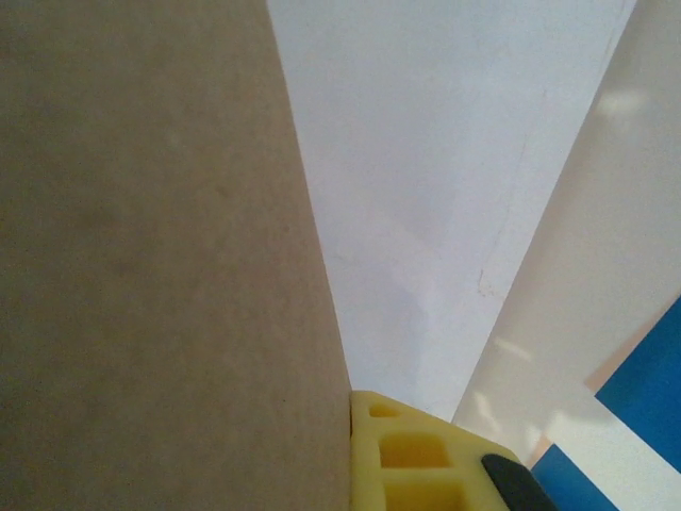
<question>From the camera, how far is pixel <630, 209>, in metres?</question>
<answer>0.347</answer>
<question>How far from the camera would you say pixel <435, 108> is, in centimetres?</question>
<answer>24.2</answer>
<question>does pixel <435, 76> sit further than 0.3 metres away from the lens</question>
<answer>No.</answer>
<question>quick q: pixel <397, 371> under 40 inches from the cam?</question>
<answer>Yes.</answer>
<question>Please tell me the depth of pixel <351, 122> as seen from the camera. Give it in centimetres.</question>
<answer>21.6</answer>
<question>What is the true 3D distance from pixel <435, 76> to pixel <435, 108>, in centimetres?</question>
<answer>1.9</answer>
